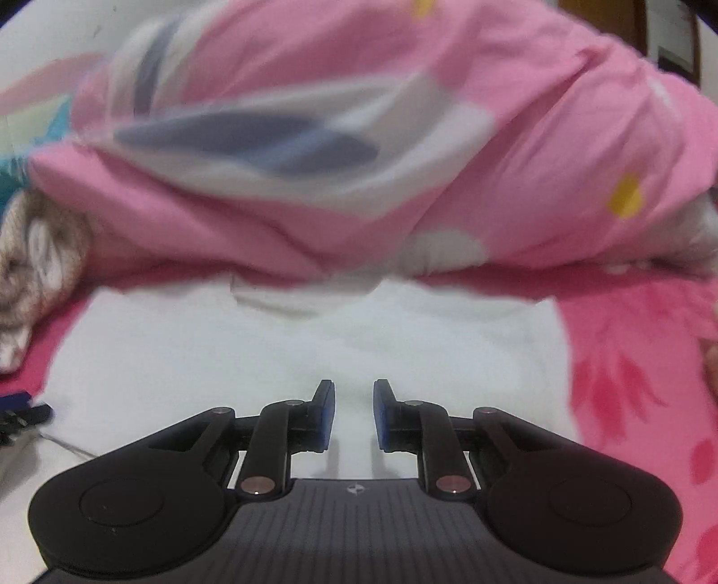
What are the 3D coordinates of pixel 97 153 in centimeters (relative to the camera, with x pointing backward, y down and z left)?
(-22.4, -14.7, 24.9)

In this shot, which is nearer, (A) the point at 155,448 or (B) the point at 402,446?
(A) the point at 155,448

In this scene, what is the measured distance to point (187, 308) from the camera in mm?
237

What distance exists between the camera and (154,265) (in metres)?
0.276

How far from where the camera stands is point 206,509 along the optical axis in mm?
48

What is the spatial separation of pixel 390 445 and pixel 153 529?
0.069 metres

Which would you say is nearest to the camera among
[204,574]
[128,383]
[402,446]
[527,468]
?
[204,574]

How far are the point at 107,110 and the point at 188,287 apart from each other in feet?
0.609

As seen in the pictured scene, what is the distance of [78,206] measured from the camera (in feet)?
0.815

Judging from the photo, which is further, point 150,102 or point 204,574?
point 150,102

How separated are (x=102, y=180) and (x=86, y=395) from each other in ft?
0.654

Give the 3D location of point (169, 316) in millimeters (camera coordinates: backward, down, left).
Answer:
(-230, 8, 145)

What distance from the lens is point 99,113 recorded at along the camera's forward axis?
19.4cm

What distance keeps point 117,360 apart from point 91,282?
137 mm

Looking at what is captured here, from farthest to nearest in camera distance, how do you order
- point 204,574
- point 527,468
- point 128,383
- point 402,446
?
1. point 128,383
2. point 402,446
3. point 527,468
4. point 204,574

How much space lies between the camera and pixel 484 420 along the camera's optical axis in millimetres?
85

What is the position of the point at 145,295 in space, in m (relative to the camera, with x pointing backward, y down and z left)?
(-0.247, -0.009, 0.182)

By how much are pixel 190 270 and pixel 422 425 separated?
0.256 meters

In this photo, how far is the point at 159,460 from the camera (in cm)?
6.0

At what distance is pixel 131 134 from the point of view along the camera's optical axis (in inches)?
8.26

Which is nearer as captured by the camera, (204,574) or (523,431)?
(204,574)

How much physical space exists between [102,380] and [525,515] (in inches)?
9.84

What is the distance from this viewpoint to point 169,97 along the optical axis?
198mm
